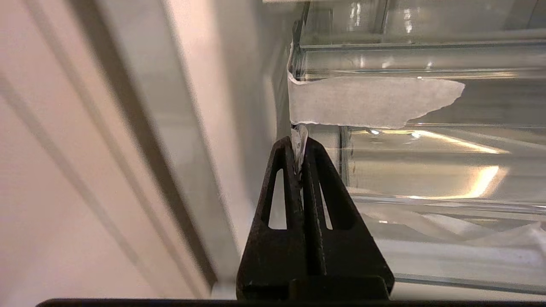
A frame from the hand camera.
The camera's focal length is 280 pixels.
1. Can you tell how far the point at column 244, row 212 is from the camera, in inches? Number only.
7.4
